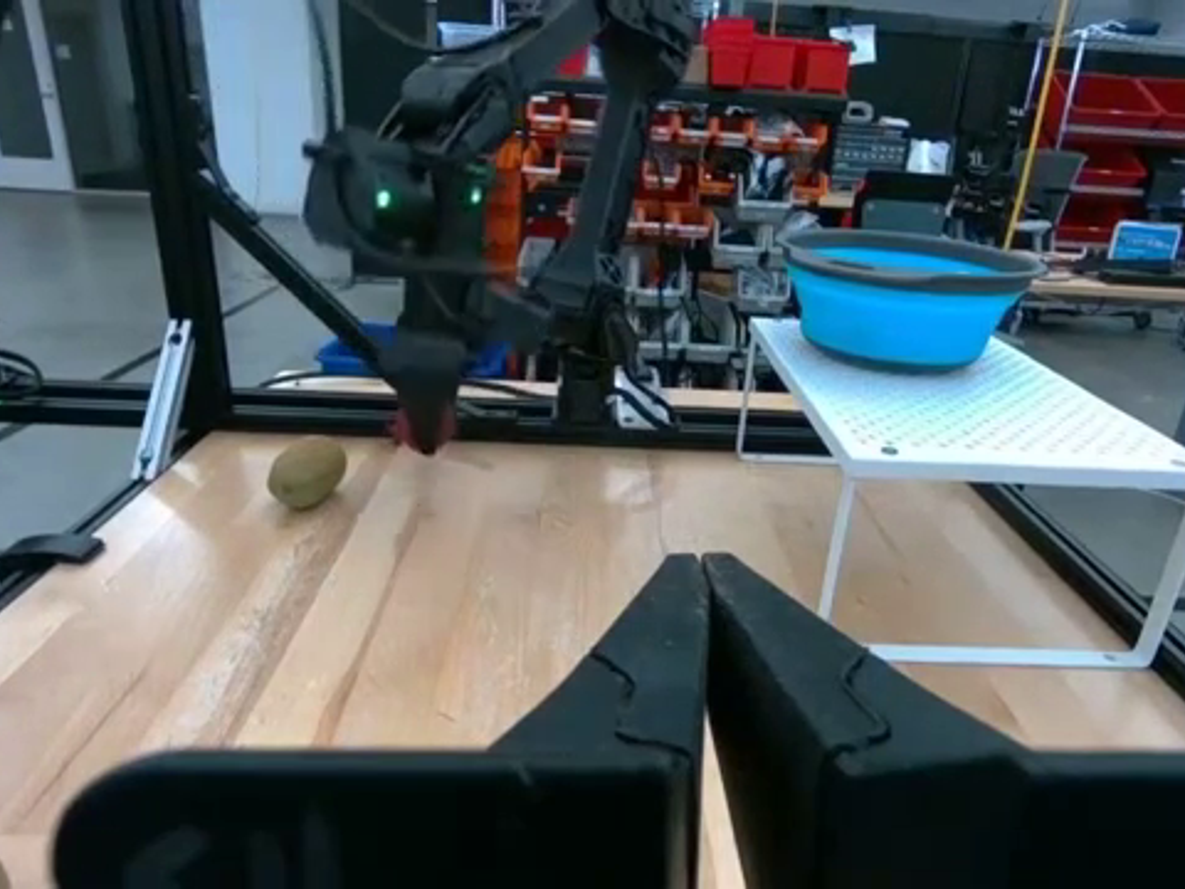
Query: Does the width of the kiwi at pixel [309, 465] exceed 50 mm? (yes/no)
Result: yes
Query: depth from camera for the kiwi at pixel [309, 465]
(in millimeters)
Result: 625 mm.
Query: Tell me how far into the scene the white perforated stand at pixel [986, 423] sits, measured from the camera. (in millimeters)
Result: Its depth is about 500 mm.
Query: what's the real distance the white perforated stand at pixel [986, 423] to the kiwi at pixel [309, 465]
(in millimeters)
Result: They're about 491 mm apart.
